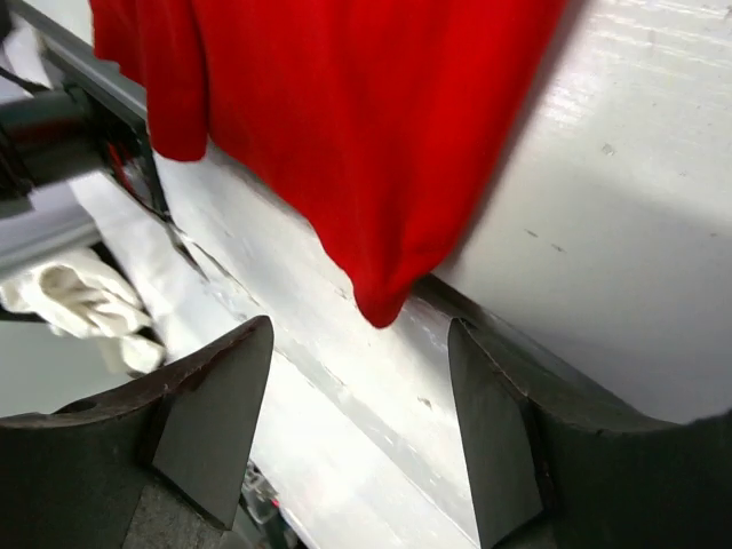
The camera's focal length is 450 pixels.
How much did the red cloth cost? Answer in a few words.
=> Can't tell from the photo.
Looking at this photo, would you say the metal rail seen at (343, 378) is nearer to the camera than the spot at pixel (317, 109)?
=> nope
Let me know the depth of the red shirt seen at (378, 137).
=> about 128 millimeters
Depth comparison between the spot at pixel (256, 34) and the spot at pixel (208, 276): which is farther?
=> the spot at pixel (208, 276)
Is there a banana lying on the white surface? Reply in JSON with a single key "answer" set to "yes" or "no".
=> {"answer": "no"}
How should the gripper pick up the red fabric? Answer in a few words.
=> Pinch the hanging corner gently.
